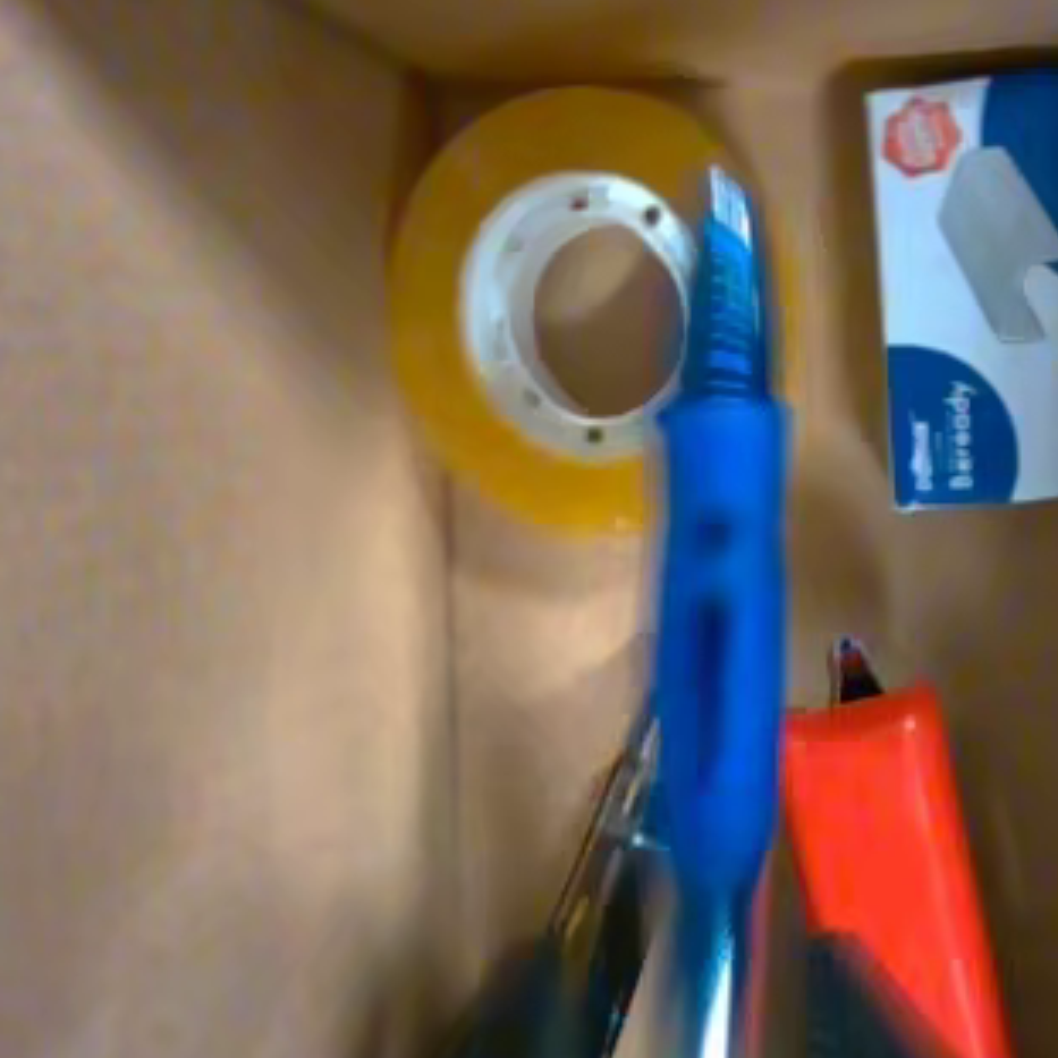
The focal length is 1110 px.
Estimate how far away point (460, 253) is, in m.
0.15
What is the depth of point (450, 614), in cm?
17.3
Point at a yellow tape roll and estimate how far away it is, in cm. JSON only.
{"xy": [580, 161], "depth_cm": 14.2}
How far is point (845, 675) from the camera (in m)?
0.16
